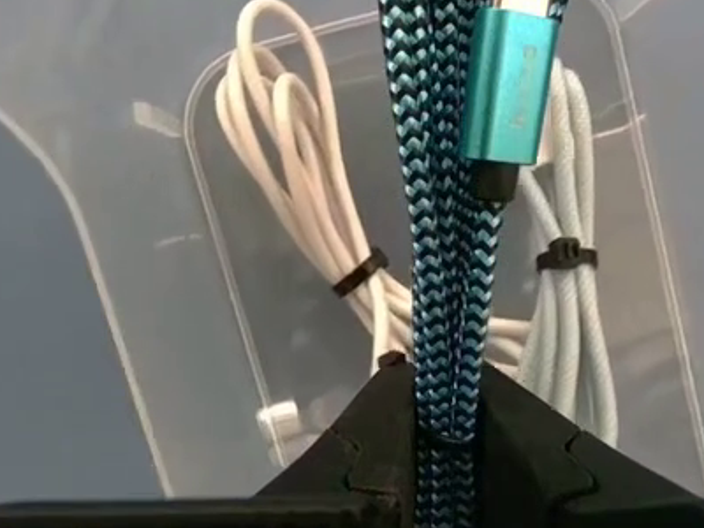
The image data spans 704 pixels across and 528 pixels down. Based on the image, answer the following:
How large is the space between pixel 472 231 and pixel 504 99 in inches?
0.72

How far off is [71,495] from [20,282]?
0.07m

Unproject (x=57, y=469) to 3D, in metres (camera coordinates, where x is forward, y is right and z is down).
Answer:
(0.184, -0.094, 0.065)

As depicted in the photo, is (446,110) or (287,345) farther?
(287,345)

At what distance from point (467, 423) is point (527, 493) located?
0.061ft

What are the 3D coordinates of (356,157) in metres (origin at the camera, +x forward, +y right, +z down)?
(0.169, 0.002, -0.031)

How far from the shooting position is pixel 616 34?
0.17m

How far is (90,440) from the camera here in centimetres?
18.3

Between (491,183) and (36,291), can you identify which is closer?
(491,183)

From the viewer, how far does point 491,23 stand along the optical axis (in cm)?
7.0

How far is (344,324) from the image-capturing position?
0.17 metres

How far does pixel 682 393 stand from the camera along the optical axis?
6.91 inches

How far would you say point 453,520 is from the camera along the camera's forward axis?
87 mm

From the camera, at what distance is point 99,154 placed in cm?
17.7

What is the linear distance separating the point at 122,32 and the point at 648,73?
162mm

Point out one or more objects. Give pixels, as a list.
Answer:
- clear bin (646, 224)

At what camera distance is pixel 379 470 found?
63mm
